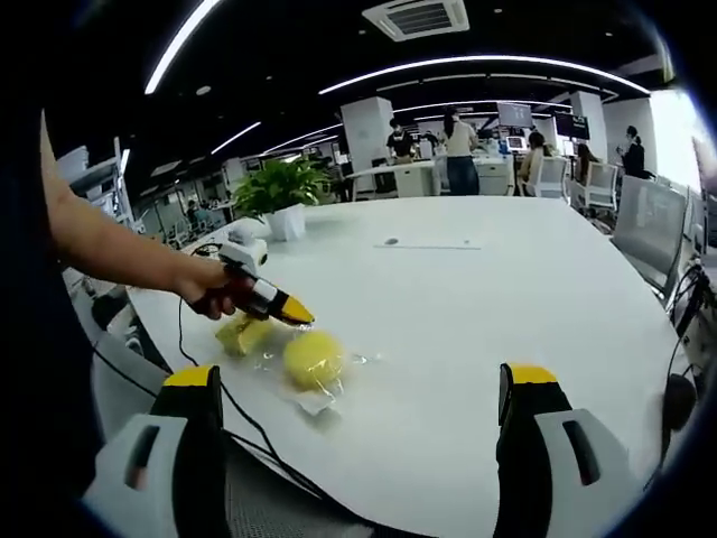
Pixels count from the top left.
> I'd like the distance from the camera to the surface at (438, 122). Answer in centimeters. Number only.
552.0
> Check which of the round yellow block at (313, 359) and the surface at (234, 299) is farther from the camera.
surface at (234, 299)
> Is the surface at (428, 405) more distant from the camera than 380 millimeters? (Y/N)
N.
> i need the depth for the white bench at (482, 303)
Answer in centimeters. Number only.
35.5
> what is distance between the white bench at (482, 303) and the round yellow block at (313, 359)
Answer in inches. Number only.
11.0
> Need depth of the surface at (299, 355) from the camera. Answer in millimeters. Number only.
285
